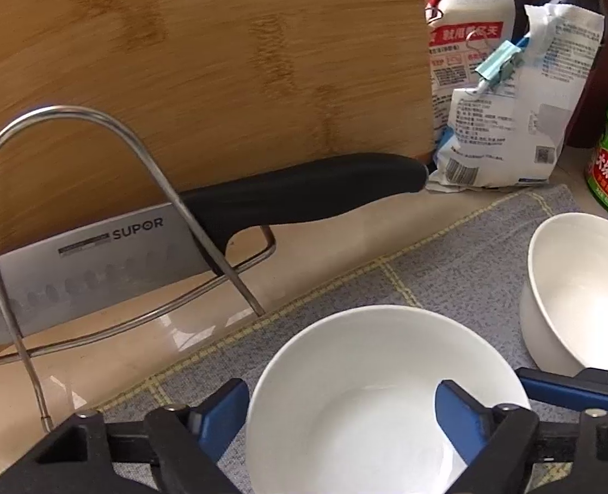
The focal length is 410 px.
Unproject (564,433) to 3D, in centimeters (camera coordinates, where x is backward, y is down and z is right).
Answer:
(-7.5, 4.4, 6.2)

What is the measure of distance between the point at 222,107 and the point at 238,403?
12.0 centimetres

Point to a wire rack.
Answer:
(77, 116)

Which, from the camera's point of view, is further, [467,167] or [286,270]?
[467,167]

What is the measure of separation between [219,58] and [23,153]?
89 millimetres

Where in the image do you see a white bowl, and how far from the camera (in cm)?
(366,404), 16.4 cm

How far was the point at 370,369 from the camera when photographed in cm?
16.6

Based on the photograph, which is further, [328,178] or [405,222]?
[405,222]

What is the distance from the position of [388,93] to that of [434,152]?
97mm

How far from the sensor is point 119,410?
18.6 centimetres

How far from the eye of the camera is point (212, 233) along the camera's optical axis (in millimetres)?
173

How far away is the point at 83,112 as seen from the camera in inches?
4.37

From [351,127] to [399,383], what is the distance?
0.129 m

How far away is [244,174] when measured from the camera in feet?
0.606

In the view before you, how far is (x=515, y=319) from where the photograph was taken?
214 mm

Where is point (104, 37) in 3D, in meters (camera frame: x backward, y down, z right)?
(-0.130, -0.083, -0.079)

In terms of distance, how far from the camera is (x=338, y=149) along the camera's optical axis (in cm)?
20.5

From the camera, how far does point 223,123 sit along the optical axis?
17.0 cm

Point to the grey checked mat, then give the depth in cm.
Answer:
[458, 257], 24.5 cm

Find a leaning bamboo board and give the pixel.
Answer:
(186, 34)

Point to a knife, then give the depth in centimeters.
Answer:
(175, 252), 17.5 centimeters

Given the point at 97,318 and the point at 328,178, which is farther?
the point at 97,318
